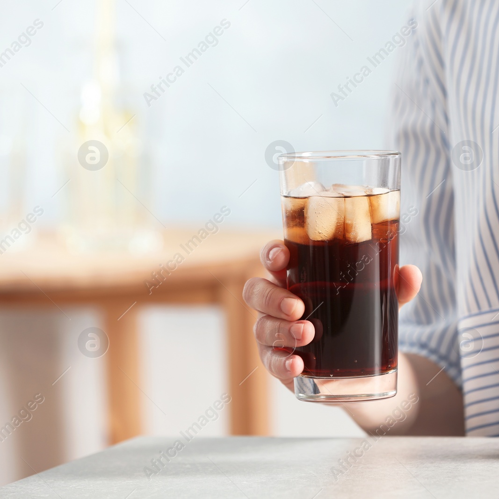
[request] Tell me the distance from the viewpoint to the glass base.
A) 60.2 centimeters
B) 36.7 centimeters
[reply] A
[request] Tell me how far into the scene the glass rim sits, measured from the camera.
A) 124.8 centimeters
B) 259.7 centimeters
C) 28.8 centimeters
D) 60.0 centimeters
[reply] D
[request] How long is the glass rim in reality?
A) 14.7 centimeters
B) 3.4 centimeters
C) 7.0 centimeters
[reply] C
